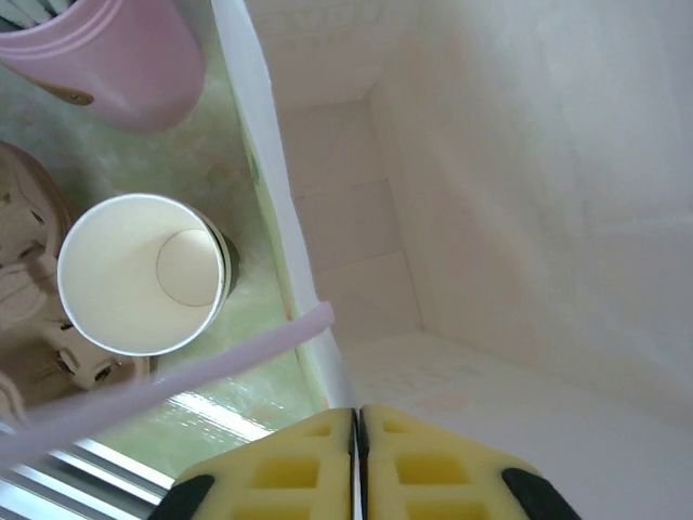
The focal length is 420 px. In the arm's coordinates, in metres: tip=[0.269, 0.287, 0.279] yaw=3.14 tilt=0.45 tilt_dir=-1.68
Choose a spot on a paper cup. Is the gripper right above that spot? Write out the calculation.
Paper cup: at (147, 270)
Going straight down, the gripper lands at: (339, 308)
Gap right in the image ≈ -0.143 m
Gap up in the image ≈ 0.037 m
Image right, in the arm's axes = (cos(yaw), sin(yaw)) = (cos(3.14), sin(3.14)) = (-1.000, 0.002)
Image up, in the arm's axes = (-sin(yaw), cos(yaw)) = (-0.002, -1.000)
Move = gap right × image right + gap up × image up = -0.143 × (-1.000, 0.002) + 0.037 × (-0.002, -1.000) = (0.143, -0.037) m
New position = tip + move = (0.269, 0.287) + (0.143, -0.037) = (0.412, 0.250) m
Distance to move = √(0.143² + (-0.037)²) = 0.148 m
Lined up (within 0.02 m)? 0.148 ≥ 0.02, so no
